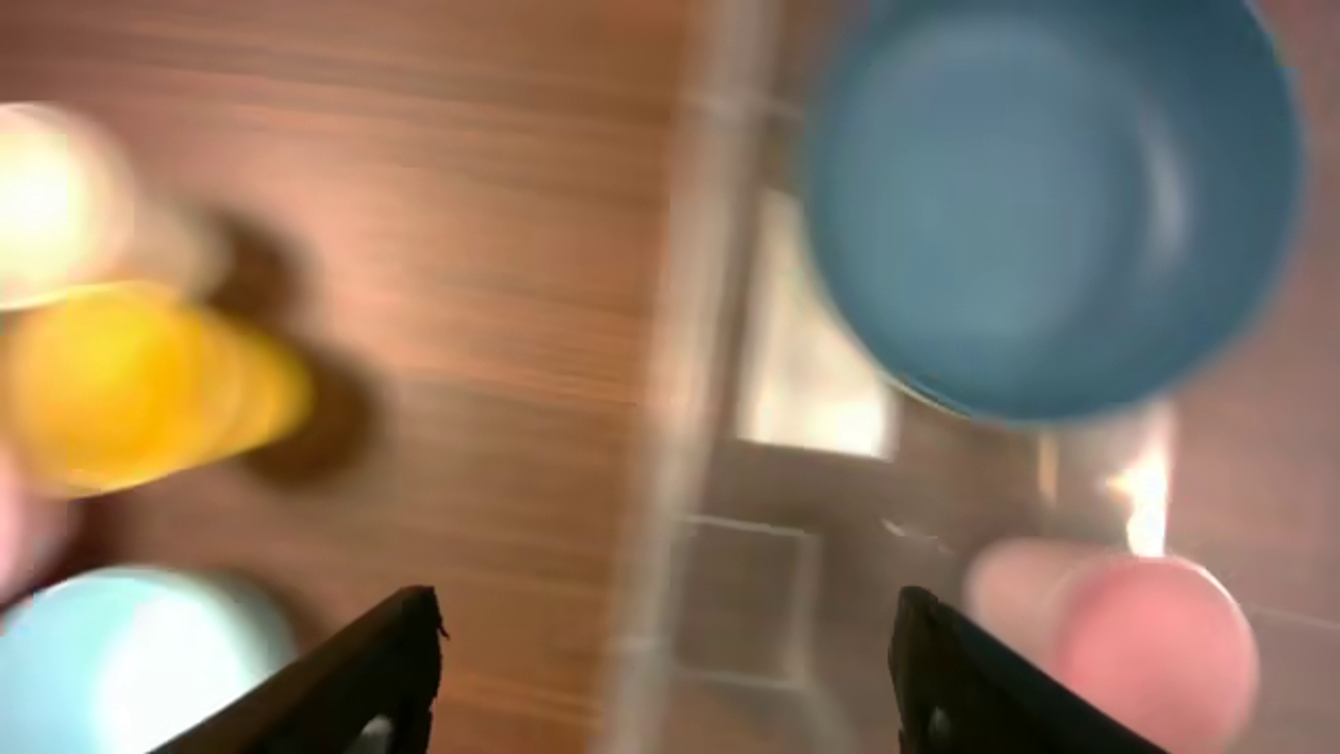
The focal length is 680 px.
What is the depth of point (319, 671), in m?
0.068
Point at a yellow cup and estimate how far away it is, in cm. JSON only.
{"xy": [137, 388], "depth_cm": 22.4}
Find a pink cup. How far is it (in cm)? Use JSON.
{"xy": [1123, 627], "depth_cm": 21.3}
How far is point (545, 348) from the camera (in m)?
0.335
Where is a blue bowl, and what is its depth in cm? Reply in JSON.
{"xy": [1047, 200], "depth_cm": 33.7}
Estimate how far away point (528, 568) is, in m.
0.329
